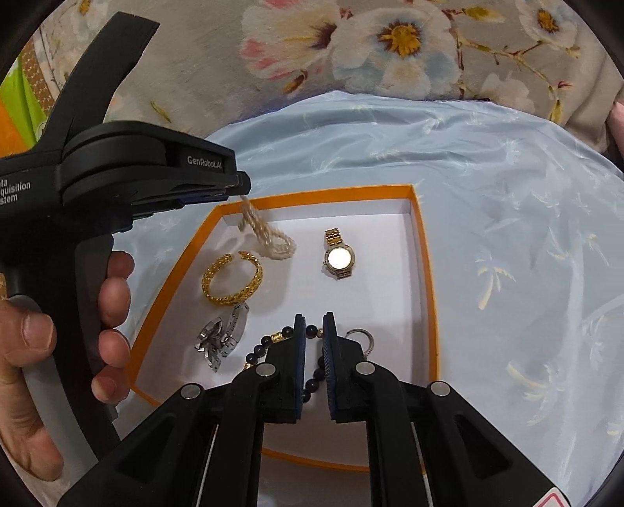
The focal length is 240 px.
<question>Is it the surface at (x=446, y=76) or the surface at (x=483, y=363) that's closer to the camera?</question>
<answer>The surface at (x=483, y=363).</answer>
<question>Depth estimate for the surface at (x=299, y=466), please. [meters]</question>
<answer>0.09m.</answer>
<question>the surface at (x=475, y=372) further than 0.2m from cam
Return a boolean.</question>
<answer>False</answer>
